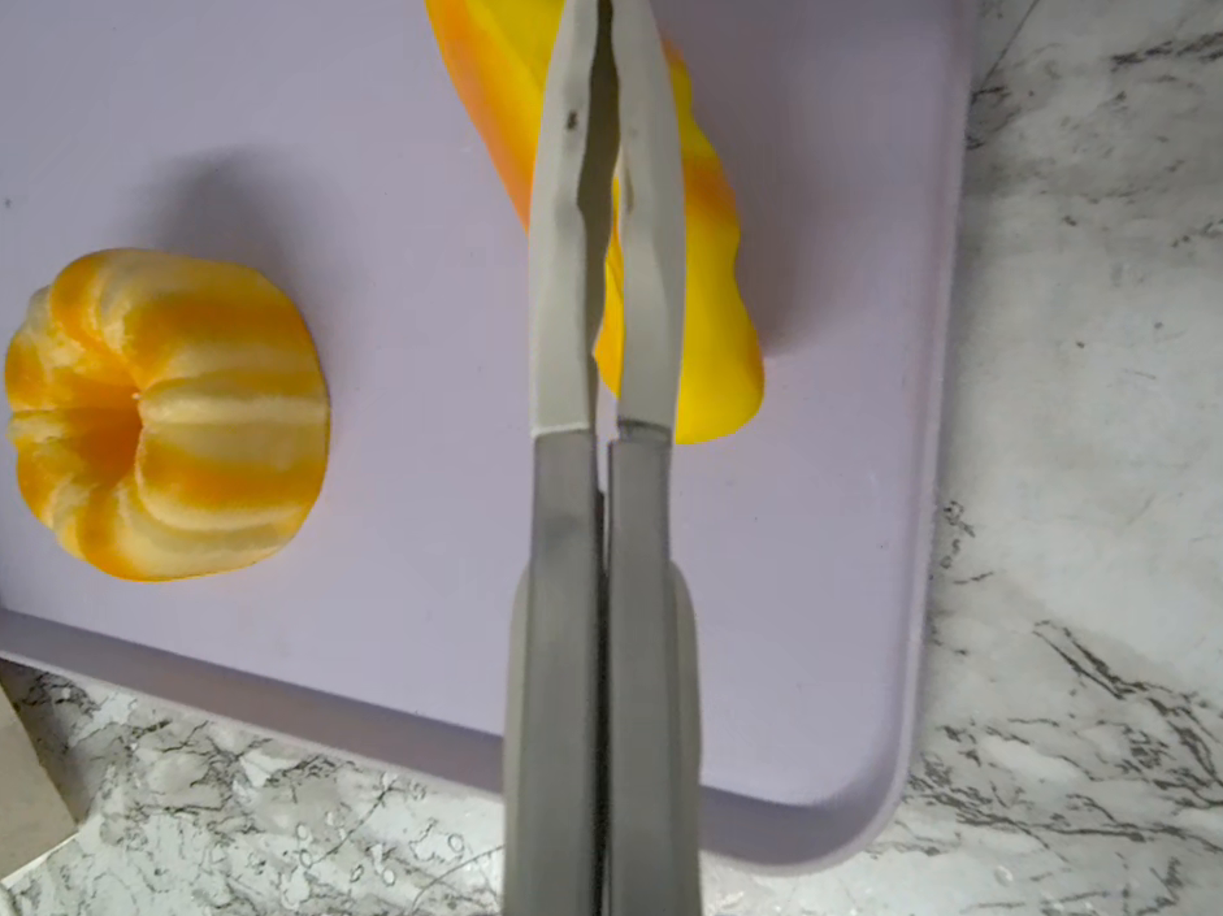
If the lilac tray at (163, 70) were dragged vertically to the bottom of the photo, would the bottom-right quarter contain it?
No.
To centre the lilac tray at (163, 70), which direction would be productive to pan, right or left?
Left.
